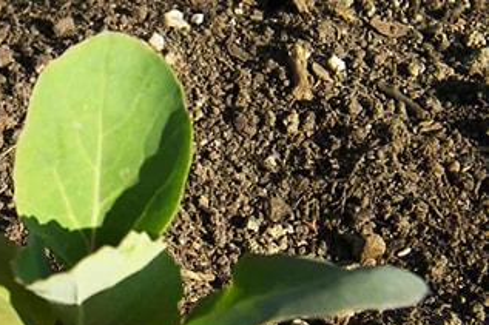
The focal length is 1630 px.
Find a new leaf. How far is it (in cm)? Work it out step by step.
Position in the image: (101, 147)
Endpoints: (67, 264), (134, 39)
Size in the image = √((134 - 67)² + (264 - 39)²) = 235 px
Real size ≈ 6.0 cm
Distance = focal length × real size / size in the image = 1630 × 6.0 / 235 = 41.6 cm
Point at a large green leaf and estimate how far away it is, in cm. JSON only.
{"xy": [284, 299], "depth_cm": 37.1}
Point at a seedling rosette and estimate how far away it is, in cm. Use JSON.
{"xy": [113, 259], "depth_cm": 38.8}
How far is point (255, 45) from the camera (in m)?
0.617
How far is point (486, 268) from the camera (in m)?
0.551
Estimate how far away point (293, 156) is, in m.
0.582
